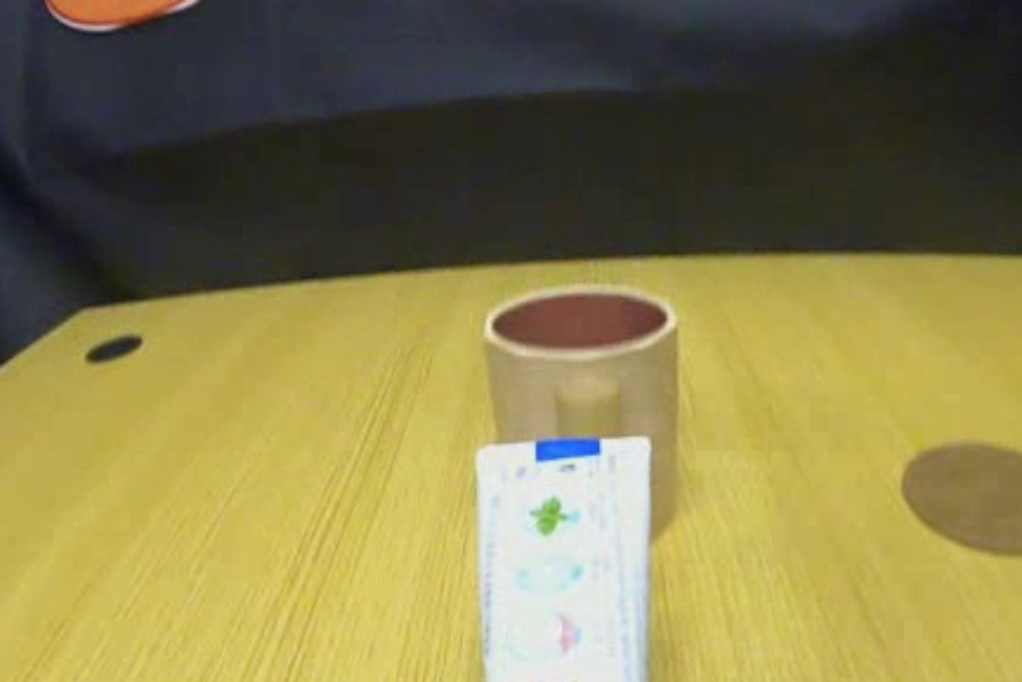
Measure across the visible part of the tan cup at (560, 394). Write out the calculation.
Real size ≈ 6.8 cm
Edge pixels: (492, 394), (678, 394)
Apparent size = 678 - 492 = 186 px
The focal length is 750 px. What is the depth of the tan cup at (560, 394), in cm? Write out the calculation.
Depth = focal length * real size / apparent size = 750 * 6.8 / 186 = 27.4 cm
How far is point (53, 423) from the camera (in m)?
0.421
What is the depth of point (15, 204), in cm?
57.6
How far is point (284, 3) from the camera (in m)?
0.500
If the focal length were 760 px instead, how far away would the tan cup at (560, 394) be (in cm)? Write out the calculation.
Depth = focal length * real size / apparent size = 760 * 6.8 / 186 = 27.8 cm
